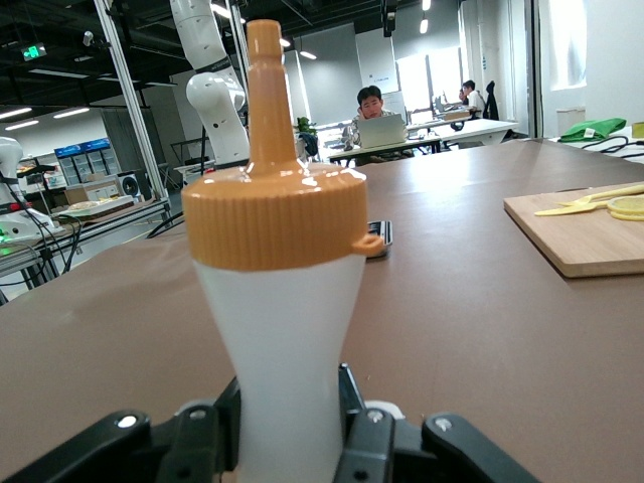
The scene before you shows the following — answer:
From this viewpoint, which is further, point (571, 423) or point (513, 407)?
point (513, 407)

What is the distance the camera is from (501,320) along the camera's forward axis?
35.5 cm

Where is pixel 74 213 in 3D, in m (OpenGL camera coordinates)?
(-1.134, 0.134, -1.754)

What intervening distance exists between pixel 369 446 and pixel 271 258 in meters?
0.056

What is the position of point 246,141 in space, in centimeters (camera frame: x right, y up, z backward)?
(-23.2, 30.0, -114.6)

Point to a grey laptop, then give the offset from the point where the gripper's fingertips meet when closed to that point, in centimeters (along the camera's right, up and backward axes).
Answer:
(380, 132), offset (40.4, 83.7, -256.1)

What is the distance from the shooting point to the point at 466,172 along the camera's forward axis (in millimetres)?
1121

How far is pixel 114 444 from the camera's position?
0.103m

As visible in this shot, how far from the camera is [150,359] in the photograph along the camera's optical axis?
40.2 centimetres

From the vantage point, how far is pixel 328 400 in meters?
0.114

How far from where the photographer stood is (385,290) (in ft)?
1.515

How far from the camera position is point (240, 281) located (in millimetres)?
93

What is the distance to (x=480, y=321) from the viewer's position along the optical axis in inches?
14.15

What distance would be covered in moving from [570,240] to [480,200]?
34.3cm

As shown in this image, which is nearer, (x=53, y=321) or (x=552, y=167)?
(x=53, y=321)

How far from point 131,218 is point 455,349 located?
1820 mm

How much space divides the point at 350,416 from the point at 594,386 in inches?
8.82

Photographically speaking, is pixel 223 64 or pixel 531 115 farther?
pixel 531 115
